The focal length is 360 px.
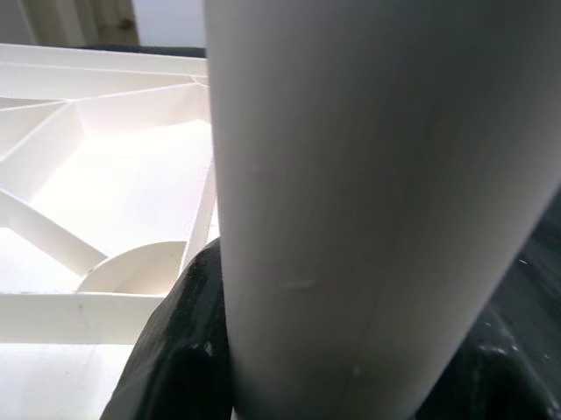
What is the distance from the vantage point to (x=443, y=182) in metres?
0.045

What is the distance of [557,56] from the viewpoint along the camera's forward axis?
0.039 metres

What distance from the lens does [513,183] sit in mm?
47

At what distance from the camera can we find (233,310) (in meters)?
0.057

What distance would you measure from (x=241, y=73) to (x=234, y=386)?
0.051 m

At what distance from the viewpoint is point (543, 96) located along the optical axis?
1.60 inches

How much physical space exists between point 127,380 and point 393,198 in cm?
5.1

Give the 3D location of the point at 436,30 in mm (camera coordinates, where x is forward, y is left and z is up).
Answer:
(37, -16, 18)

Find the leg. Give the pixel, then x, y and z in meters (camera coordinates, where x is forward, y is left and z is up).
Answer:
[377,176], at (0.045, -0.012, 0.004)

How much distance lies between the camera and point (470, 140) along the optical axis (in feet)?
0.138

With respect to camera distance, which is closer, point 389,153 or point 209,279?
point 389,153

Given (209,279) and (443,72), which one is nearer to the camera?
(443,72)

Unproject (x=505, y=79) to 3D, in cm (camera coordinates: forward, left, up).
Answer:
(3.9, -2.5, 1.4)

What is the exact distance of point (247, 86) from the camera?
4.7 cm

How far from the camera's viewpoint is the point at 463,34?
37 mm

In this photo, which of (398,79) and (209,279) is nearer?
(398,79)

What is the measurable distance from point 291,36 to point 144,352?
0.173 ft

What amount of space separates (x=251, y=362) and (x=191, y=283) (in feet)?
0.059
